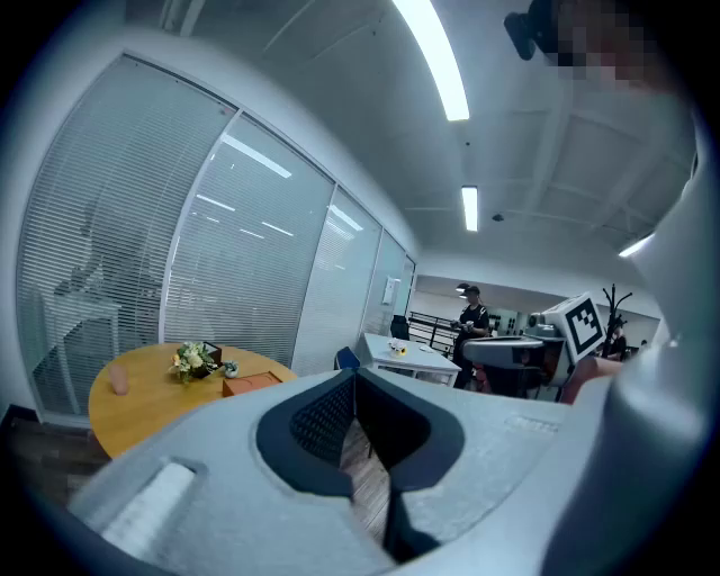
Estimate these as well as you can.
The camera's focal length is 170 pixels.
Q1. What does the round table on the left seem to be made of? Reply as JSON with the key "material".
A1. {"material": "wood"}

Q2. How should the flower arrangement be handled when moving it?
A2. Gently, from its base, without crushing the flowers

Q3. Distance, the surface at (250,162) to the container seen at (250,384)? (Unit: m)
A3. Somewhere around 1.42 m.

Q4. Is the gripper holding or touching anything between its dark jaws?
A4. No, there is nothing held between the dark jaws.

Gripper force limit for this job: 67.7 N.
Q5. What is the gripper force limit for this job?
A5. 67.7 N

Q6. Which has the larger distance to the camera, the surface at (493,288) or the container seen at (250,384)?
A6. Farther: the surface at (493,288)

